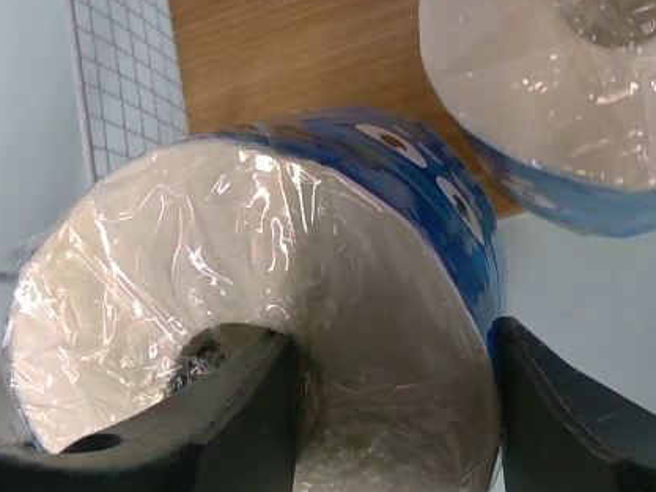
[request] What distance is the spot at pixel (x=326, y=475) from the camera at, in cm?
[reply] Roughly 13 centimetres.
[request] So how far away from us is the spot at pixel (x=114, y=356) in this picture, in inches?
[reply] Around 6 inches.
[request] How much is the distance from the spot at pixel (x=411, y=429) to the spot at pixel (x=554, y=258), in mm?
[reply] Looks like 162 millimetres.
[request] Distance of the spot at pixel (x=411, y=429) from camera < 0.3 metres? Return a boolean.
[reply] True
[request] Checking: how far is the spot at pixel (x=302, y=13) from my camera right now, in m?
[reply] The depth is 0.31 metres.
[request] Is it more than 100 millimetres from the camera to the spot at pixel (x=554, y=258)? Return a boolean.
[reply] True
